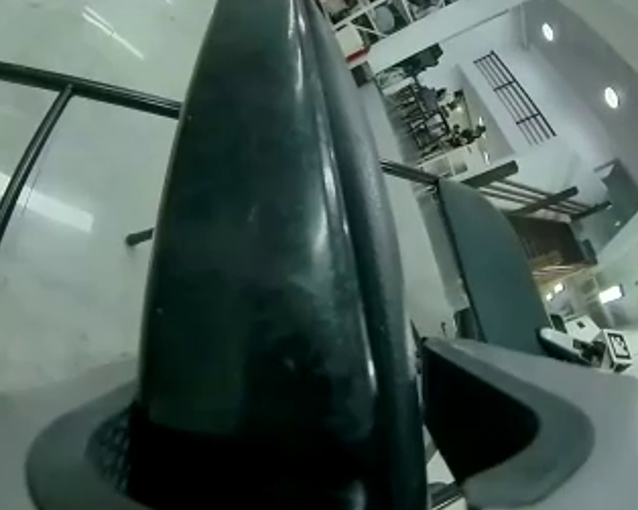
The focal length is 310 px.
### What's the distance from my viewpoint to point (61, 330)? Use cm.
Around 42.8 cm

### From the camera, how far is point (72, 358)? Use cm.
Around 43.1 cm

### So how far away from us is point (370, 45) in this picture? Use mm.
Around 2960 mm

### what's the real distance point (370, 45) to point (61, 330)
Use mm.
Around 3715 mm

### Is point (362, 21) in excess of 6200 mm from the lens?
No

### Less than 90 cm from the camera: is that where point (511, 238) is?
Yes

